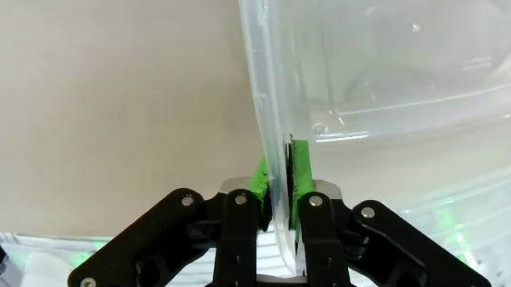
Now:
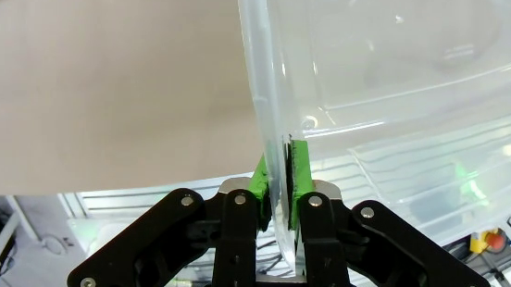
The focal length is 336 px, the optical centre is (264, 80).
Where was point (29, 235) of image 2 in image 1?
hidden
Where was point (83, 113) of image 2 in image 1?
out of view
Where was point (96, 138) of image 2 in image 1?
out of view
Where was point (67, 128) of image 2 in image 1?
out of view
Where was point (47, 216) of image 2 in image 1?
hidden
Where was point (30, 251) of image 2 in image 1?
hidden
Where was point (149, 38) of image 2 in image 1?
out of view
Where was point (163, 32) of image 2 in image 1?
out of view
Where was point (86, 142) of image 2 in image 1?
out of view
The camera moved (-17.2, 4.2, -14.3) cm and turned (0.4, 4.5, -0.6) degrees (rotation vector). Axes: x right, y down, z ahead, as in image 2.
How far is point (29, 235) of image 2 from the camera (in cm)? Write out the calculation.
Same point in image 1: hidden, so can't triangulate
Depth ≈ 149.6 cm
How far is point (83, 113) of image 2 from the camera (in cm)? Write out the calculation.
Same point in image 1: out of view, so can't triangulate
Depth ≈ 35.2 cm
